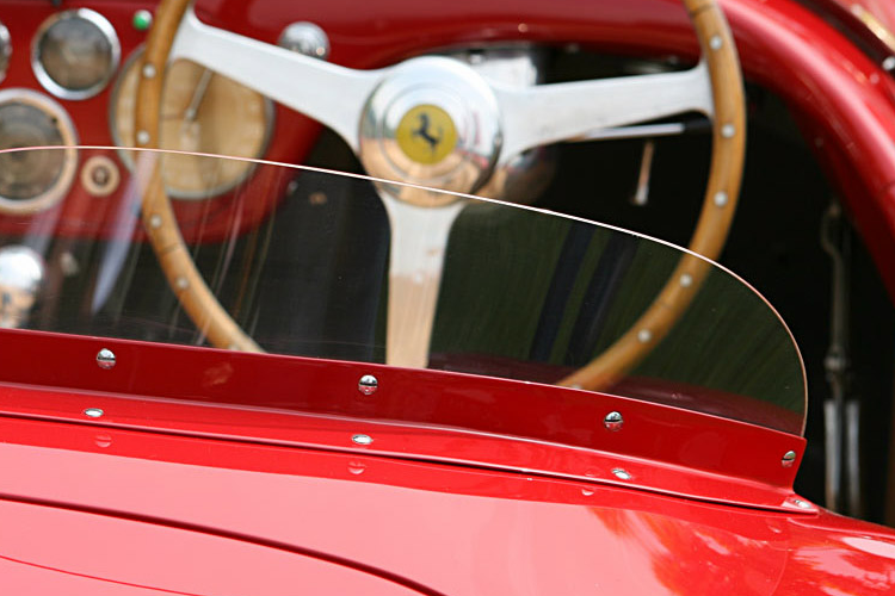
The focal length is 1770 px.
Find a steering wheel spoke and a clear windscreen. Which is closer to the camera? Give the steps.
Steering wheel spoke: at (598, 105), depth ≈ 118.1 cm
Clear windscreen: at (326, 279), depth ≈ 92.5 cm
Compare the depths: 92.5 < 118.1
Closer: clear windscreen
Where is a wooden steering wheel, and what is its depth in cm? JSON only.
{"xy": [449, 103], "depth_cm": 118.4}
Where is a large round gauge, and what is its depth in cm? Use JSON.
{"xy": [199, 126], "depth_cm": 130.0}
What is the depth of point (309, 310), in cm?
92.3
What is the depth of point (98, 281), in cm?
93.4
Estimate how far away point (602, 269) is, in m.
0.937
